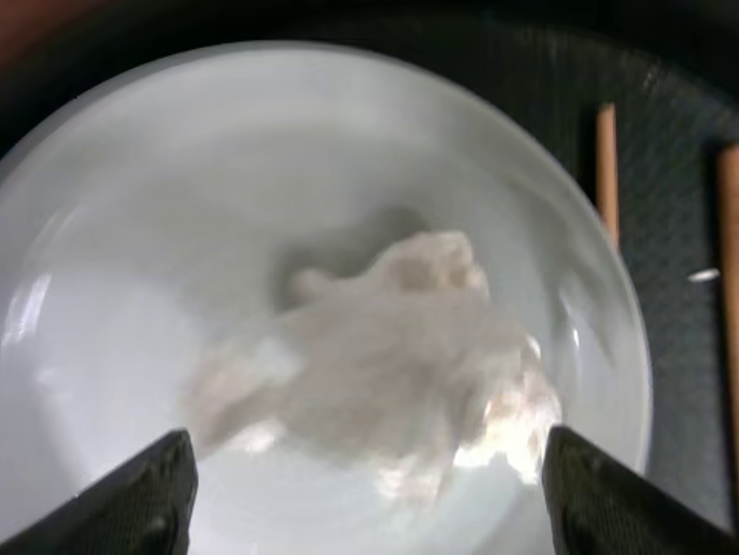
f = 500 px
How far must the arm move sideways so the gripper is aligned with the plate located at (65, 248)? Roughly is fine. Answer in a sentence.
Answer:
The sideways correction needed to align the end effector with the plate located at (65, 248) is 88 millimeters to the left.
How much higher or lower than the tool line is the plate located at (65, 248), as seen by the wrist camera? Roughly is fine. Answer in a sentence.
Answer:
Aligning the fingers with the plate located at (65, 248), as seen in the wrist camera, takes a vertical move of 17 millimeters up.
